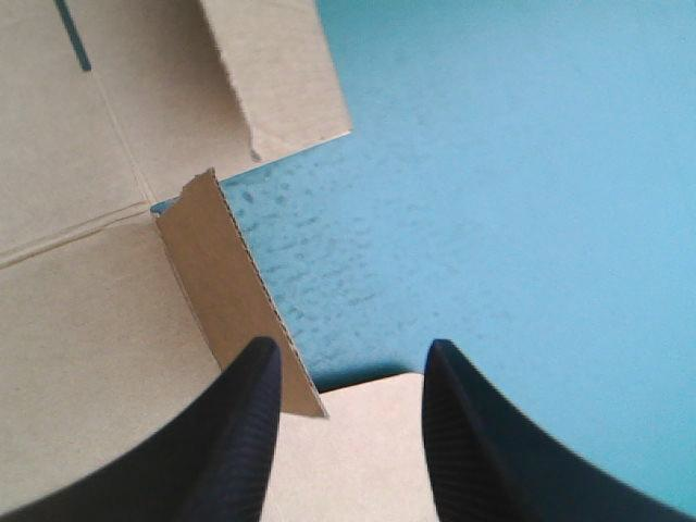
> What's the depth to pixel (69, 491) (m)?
0.064 m
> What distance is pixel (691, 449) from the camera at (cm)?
37.6 cm
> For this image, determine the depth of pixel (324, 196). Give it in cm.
25.8 cm
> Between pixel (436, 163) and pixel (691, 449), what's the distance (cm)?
28.5 cm
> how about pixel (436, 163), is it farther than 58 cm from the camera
no
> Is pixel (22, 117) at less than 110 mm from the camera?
no
